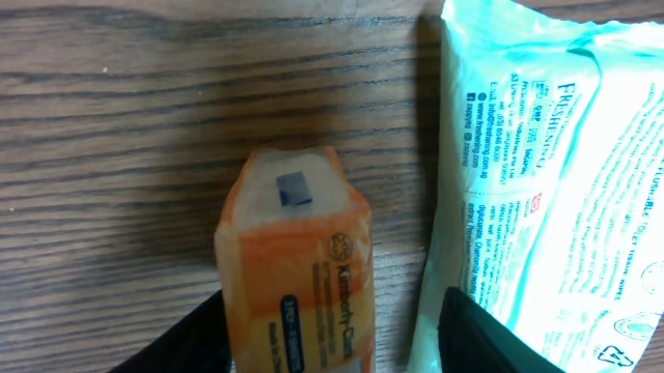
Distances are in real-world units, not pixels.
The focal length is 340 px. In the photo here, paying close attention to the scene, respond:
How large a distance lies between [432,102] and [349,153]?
0.028m

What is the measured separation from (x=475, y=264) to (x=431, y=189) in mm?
27

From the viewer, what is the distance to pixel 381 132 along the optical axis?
0.322ft

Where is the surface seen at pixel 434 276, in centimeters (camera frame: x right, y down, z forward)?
(3.2, 2.9, 10.8)

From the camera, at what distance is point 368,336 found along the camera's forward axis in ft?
0.210

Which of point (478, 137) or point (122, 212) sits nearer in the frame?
point (478, 137)

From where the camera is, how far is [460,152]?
0.265 ft

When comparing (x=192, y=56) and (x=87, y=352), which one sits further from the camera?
(x=87, y=352)

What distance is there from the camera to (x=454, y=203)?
3.49 inches

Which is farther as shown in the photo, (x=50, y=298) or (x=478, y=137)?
(x=50, y=298)

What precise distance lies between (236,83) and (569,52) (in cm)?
8.1

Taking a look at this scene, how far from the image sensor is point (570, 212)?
3.72 inches

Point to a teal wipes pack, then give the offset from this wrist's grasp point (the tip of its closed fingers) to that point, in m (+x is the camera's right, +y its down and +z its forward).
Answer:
[549, 177], offset (0.055, -0.036, -0.011)

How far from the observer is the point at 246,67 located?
0.290 ft

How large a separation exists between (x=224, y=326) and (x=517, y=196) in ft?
0.256

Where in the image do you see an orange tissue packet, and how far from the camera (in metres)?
[296, 270], 0.058 metres

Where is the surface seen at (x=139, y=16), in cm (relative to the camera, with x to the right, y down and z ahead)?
(-4.8, -4.2, 8.2)

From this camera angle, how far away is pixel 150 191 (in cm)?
9.6

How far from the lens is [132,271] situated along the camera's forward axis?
0.339 feet
